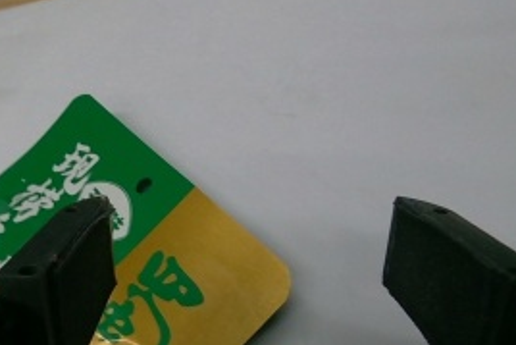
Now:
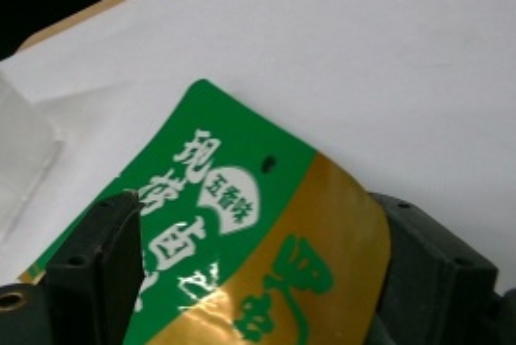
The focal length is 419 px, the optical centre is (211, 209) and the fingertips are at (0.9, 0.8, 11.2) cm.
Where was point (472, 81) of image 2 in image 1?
[310, 131]
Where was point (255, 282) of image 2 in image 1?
[119, 290]
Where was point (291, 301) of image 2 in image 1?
[155, 310]
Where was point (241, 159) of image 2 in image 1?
[118, 176]
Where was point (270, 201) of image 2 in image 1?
[141, 218]
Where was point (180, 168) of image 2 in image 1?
[58, 179]
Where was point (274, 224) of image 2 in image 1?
[143, 240]
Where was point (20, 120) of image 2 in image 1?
out of view
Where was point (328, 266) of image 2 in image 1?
[196, 283]
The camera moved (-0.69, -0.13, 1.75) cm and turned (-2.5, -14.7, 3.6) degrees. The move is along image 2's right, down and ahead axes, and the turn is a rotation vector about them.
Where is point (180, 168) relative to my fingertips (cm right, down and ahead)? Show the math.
Match in image 1: (58, 179)
Lens distortion: small
Corrected for the turn = (58, 179) rotated by (2.5, 14.7, -3.6) degrees = (169, 169)
Disparity in x = 169 - 180 = -11 px
Pixels from centre = 169 - 211 = -42 px
Depth = (focal length * move right - pixels from centre * move ahead) / disparity = (419 * (-0.69) - (-42) * 1.75) / (-11) = (-289.11 - (-73.5)) / (-11) = -215.61 / (-11) = 19.6 cm
Right of the camera = (x - centre x) * depth / focal length = (180 - 211) * 19.6 / 419 = -1.5 cm
Down from the camera = (y - centre y) * depth / focal length = (168 - 209) * 19.6 / 419 = -1.9 cm
From the fingertips = (right, down, depth) - fingertips = (-1.5, -1.9, 19.6) - (0.9, 0.8, 11.2) = (-2.4, -2.7, 8.4) cm
Between the fingers? no
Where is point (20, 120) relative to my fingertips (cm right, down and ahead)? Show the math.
Match in image 1: out of view, so can't triangulate
Depth ≈ 27.8 cm
Right of the camera = (x - centre x) * depth / focal length = (20 - 211) * 27.8 / 419 = -12.7 cm
Down from the camera = (y - centre y) * depth / focal length = (120 - 209) * 27.8 / 419 = -5.9 cm
From the fingertips = (right, down, depth) - fingertips = (-12.7, -5.9, 27.8) - (0.9, 0.8, 11.2) = (-13.6, -6.7, 16.6) cm
Between the fingers? no
